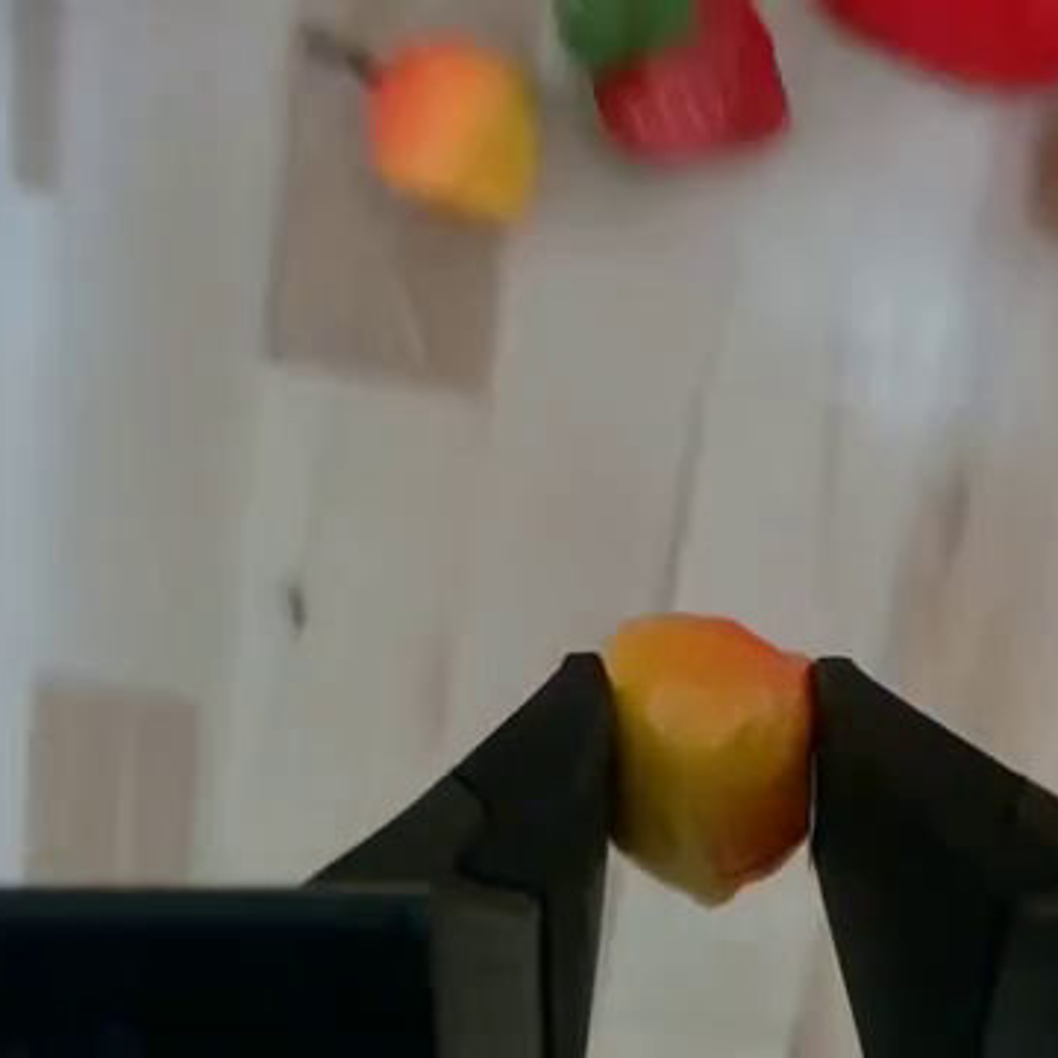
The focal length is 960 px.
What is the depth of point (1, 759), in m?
0.21
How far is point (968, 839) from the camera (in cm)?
6.5
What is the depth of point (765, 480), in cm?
19.3
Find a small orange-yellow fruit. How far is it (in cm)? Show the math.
Position in the image: (706, 680)
Endpoints: (705, 619), (719, 904)
Size in pixels = √((719 − 705)² + (904 − 619)²) = 285 px
Real size ≈ 2.9 cm
Depth = focal length × real size / size in pixels = 960 × 2.9 / 285 = 9.8 cm
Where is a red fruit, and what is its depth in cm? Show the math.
Position in the image: (692, 104)
Endpoints: (597, 106), (774, 60)
Size in pixels = √((774 − 597)² + (106 − 60)²) = 183 px
Real size ≈ 3.1 cm
Depth = focal length × real size / size in pixels = 960 × 3.1 / 183 = 16.3 cm
